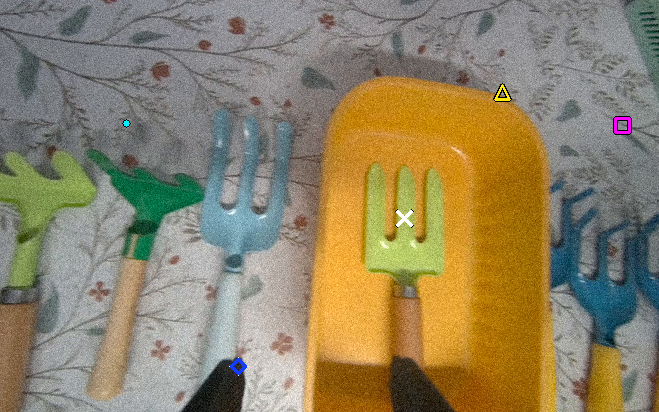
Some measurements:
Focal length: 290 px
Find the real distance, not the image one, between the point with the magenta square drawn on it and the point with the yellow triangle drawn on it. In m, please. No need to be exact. 0.14
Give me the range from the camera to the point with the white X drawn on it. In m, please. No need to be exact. 0.26
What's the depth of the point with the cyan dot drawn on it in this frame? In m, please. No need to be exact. 0.23
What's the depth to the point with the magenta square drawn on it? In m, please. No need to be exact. 0.32
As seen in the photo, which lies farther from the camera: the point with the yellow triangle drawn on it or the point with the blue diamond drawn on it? point with the yellow triangle drawn on it
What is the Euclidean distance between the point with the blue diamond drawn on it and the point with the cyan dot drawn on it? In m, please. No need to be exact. 0.22
